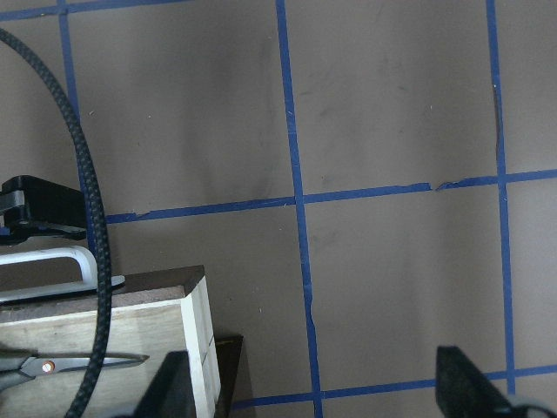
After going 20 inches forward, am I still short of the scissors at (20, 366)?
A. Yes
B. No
B

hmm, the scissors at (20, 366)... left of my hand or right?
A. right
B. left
B

